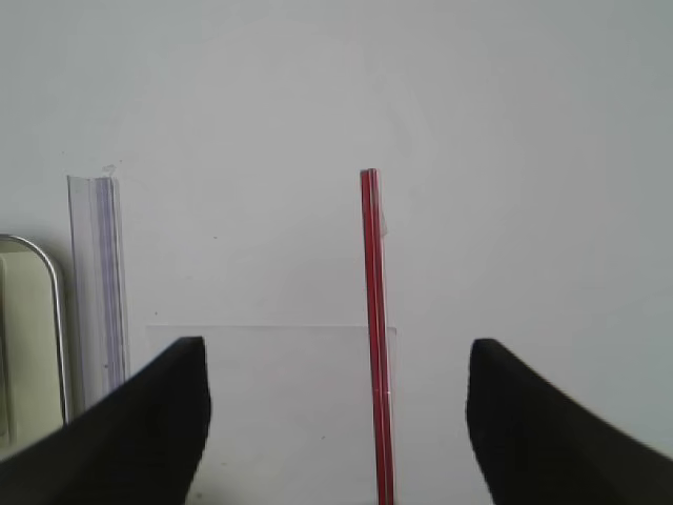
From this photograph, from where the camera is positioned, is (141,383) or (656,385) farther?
(656,385)

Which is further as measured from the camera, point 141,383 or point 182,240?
point 182,240

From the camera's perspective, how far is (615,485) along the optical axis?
64mm

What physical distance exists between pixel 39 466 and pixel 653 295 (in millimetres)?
359

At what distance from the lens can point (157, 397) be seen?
8.9 centimetres

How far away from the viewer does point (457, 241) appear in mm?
329

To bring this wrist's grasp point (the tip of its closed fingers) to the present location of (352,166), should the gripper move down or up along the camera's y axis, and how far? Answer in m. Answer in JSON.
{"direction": "up", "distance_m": 0.077}

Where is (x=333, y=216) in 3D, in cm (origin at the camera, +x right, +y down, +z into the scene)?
(-0.4, -1.3, 32.5)

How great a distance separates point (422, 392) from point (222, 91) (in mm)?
229

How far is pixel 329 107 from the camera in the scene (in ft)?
1.060

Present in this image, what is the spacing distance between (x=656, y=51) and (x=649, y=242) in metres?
0.122

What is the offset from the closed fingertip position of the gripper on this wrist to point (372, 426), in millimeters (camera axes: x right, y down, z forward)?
(22, 89, 211)

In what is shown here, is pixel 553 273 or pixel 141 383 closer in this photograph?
pixel 141 383

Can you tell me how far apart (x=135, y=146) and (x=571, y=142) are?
0.900 ft

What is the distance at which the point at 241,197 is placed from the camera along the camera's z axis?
323 mm

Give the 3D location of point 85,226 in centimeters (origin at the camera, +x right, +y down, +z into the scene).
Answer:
(-15.7, -0.6, 32.0)

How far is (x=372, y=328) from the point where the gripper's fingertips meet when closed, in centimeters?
21.2

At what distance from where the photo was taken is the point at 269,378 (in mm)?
327

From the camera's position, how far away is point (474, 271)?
12.98 inches

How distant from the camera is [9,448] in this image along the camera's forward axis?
32.1 centimetres

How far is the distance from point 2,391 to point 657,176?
16.88 inches

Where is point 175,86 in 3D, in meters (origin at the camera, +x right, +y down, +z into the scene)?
(-0.102, -0.093, 0.319)

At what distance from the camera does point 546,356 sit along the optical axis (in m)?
0.333

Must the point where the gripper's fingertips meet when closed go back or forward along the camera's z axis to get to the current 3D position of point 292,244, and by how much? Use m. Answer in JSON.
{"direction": "forward", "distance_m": 0.206}

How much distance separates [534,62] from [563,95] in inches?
1.08
